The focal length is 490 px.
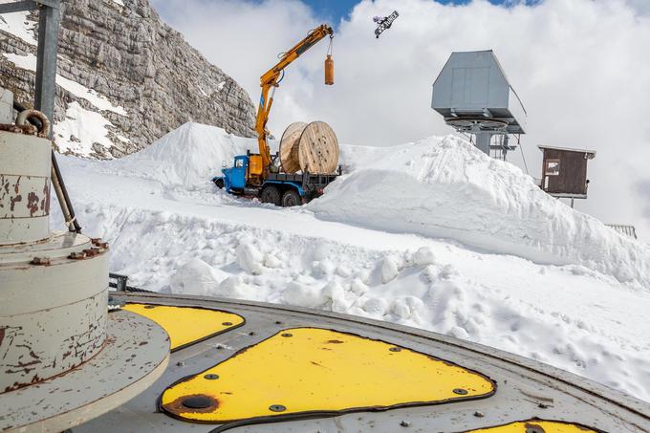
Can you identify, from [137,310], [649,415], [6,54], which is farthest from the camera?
[6,54]

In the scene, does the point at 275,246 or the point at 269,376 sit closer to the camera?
the point at 269,376

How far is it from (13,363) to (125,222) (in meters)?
10.5

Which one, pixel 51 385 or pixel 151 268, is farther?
pixel 151 268

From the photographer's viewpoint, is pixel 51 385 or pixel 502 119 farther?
pixel 502 119

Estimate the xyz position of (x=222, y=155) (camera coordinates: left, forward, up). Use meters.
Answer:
(4.78, 22.88, 2.85)

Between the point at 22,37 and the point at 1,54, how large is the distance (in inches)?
274

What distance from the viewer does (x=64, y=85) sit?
186 ft

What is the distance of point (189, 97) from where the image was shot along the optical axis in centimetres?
7106

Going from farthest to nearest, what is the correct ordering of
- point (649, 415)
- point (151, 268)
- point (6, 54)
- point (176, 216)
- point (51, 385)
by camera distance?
1. point (6, 54)
2. point (176, 216)
3. point (151, 268)
4. point (649, 415)
5. point (51, 385)

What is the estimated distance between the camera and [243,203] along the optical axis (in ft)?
50.0

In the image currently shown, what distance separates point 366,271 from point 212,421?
18.5ft

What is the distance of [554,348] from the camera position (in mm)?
5324

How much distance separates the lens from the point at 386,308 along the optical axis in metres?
6.05

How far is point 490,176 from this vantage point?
1141 cm

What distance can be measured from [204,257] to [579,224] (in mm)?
7623

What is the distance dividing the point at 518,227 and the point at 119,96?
61.0 metres

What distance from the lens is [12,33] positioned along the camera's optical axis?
5494 centimetres

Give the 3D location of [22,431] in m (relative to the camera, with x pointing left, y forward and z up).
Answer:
(0.72, 1.17, -0.51)

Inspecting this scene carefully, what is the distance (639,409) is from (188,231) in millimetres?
9034

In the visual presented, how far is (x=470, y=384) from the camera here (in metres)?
2.22

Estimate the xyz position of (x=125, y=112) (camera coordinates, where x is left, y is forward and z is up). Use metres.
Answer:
(24.61, 60.69, 12.87)

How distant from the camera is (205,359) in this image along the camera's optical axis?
92.6 inches
